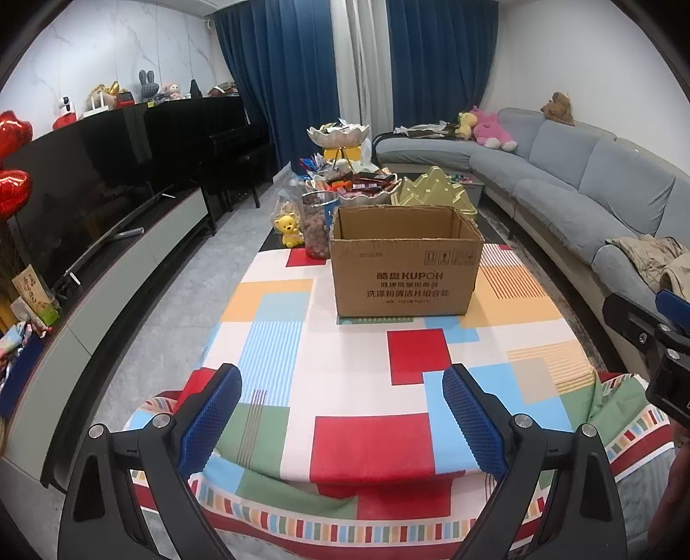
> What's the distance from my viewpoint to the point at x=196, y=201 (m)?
around 1.549 m
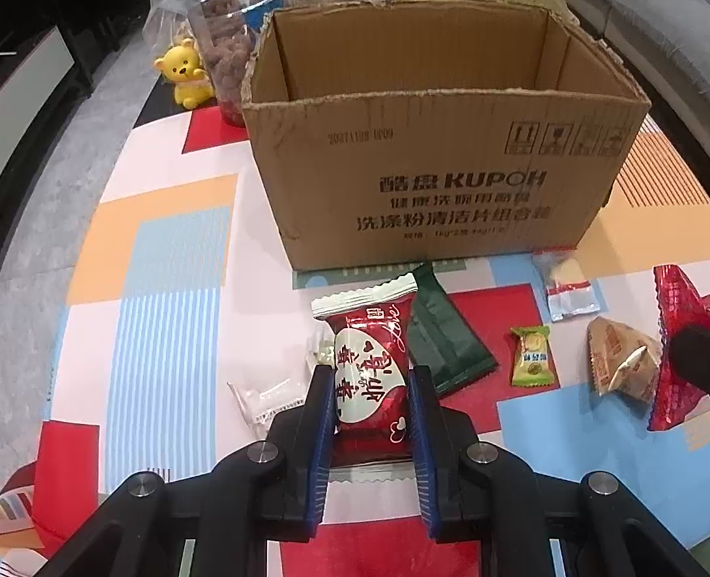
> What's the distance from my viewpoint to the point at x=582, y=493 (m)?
around 0.064 m
